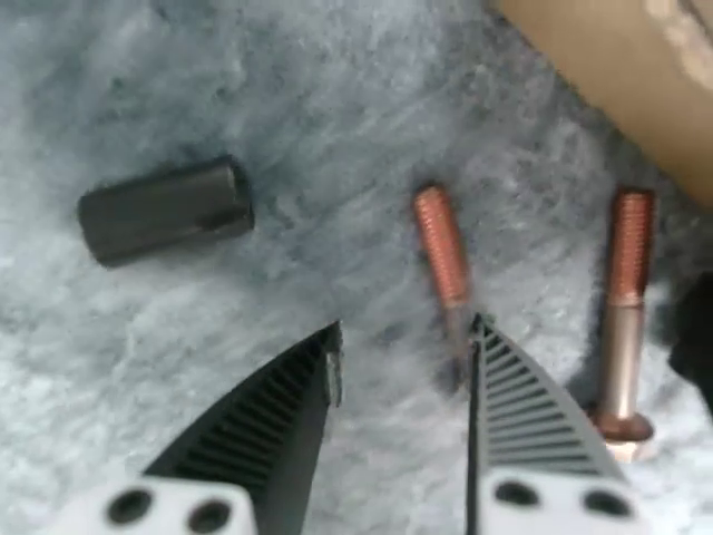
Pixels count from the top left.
### Find the depth of the point at [276, 187].
Approx. 11.7 cm.

### Guess how far the point at [445, 353] is from the lens.
Approx. 13.6 cm.

### The point at [533, 297] — depth?
Approx. 13.5 cm.

### Camera distance of the point at [295, 270]?
Approx. 12.3 cm.

